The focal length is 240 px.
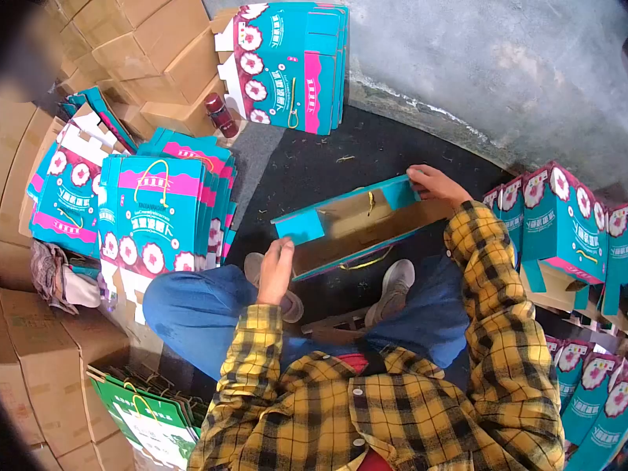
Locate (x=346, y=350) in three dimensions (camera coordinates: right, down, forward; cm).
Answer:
(5.6, 20.8, 39.9)

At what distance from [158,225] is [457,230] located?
72.3 cm

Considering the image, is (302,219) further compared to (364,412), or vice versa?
(302,219)

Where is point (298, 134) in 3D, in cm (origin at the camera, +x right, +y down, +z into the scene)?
(-6.6, -38.9, 88.0)

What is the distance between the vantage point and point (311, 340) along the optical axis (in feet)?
1.501

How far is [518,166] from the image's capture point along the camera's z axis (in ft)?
2.401

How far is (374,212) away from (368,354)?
486mm

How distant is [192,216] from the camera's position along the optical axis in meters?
0.576

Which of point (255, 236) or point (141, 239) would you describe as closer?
point (141, 239)

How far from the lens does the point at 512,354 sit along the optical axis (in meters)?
0.182

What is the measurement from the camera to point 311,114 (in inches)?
31.22

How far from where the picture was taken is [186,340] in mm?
338

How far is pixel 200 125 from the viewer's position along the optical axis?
2.685ft

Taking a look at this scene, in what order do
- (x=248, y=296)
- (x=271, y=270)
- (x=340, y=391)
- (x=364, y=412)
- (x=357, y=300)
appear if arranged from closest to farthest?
(x=364, y=412) < (x=340, y=391) < (x=271, y=270) < (x=248, y=296) < (x=357, y=300)

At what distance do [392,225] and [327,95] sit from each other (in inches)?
19.24

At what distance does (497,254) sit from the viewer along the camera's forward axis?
29.1 centimetres

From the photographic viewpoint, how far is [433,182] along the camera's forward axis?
1.347ft

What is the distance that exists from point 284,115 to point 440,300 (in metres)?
0.803

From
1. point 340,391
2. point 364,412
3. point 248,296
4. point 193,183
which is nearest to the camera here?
point 364,412

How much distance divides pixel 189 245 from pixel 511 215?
96.2 cm

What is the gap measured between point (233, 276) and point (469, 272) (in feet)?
1.598

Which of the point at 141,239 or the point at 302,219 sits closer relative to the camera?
the point at 302,219

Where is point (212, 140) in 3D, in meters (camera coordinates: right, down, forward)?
(-0.390, -0.357, 0.813)
